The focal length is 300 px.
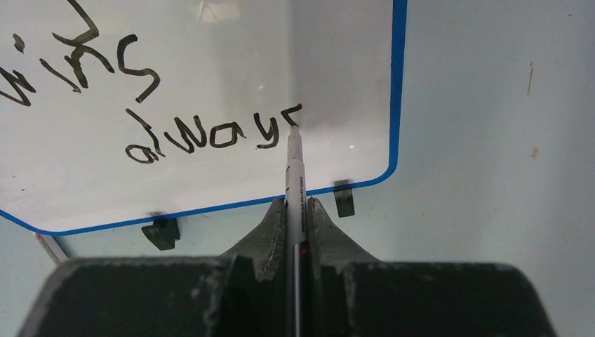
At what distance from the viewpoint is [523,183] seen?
9.32 inches

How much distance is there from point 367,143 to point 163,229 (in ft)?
0.570

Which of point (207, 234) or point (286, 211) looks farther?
point (207, 234)

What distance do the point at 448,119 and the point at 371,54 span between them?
5.04 inches

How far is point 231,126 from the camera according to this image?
0.175 meters

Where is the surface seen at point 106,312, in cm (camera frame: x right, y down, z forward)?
(-2.0, 1.5, 3.1)

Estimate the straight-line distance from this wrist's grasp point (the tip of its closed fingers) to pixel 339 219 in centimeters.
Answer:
11.1

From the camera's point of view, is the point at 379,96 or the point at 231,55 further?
the point at 379,96

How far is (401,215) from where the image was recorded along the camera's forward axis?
24.7 centimetres

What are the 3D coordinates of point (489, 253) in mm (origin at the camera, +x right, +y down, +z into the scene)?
(153, 67, 242)

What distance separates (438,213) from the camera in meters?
0.244

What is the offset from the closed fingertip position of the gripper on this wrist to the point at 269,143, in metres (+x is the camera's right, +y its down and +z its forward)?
(-0.018, -0.033, 0.038)

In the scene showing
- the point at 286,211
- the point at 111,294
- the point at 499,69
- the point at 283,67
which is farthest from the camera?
the point at 499,69

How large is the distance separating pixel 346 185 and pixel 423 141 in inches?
3.00

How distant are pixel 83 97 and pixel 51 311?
0.519 ft

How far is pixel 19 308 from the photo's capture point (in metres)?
0.286

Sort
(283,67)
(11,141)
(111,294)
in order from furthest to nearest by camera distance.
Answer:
(11,141), (283,67), (111,294)

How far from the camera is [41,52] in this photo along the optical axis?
134 millimetres

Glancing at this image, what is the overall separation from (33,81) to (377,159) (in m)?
0.194

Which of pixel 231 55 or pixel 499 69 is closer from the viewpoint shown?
pixel 231 55

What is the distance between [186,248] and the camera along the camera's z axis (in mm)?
266

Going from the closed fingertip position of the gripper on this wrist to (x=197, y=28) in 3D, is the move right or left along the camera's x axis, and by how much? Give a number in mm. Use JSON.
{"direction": "left", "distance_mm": 44}

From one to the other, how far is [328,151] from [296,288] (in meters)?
0.111

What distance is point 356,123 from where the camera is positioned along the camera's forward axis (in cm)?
17.8

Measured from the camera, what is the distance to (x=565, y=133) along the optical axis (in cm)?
23.2

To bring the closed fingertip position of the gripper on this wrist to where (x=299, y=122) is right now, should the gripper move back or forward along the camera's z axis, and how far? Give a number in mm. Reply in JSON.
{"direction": "forward", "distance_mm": 26}

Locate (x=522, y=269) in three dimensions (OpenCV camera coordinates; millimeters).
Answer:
(179, 80, 240)
